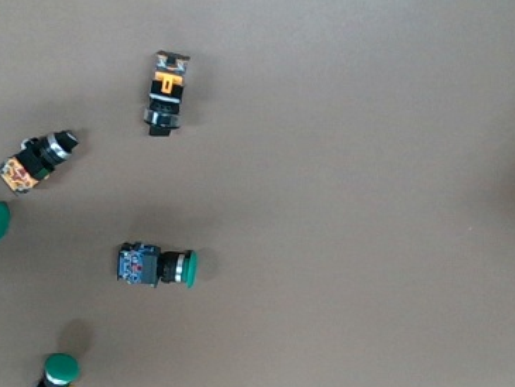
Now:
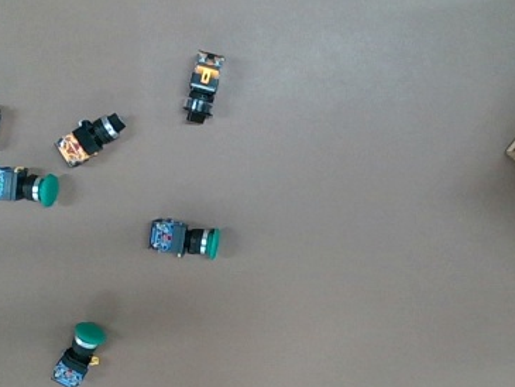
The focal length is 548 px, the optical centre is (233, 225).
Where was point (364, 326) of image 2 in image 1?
[362, 344]
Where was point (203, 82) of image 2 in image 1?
[165, 92]
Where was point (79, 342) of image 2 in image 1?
[51, 379]
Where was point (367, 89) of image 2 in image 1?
[363, 84]
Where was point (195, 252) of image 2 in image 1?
[170, 280]
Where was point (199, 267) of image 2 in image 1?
[176, 294]
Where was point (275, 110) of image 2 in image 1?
[254, 115]
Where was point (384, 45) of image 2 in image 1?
[383, 30]
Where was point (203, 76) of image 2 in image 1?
[165, 85]
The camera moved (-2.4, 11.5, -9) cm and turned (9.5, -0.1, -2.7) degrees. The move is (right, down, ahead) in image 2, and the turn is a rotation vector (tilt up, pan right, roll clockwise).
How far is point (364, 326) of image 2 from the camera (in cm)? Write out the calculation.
In image 1: (362, 344)
Lens distortion: small
Corrected for the turn = (362, 344) rotated by (-9.5, 0.1, 2.7) degrees = (362, 450)
Shift in y = 450 - 326 = 124 px
Pixels from centre = 450 - 225 = 225 px
Depth = (focal length * move down - pixels from centre * move ahead) / shift = (548 * 11.5 - 225 * (-9)) / 124 = (6302 - (-2025)) / 124 = 8327 / 124 = 67.2 cm
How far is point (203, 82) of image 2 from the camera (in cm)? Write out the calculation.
In image 1: (165, 92)
Lens distortion: small
Corrected for the turn = (165, 92) rotated by (-9.5, 0.1, 2.7) degrees = (172, 182)
Shift in y = 182 - 82 = 100 px
Pixels from centre = 182 - 225 = -43 px
Depth = (focal length * move down - pixels from centre * move ahead) / shift = (548 * 11.5 - (-43) * (-9)) / 100 = (6302 - 387) / 100 = 5915 / 100 = 59.1 cm
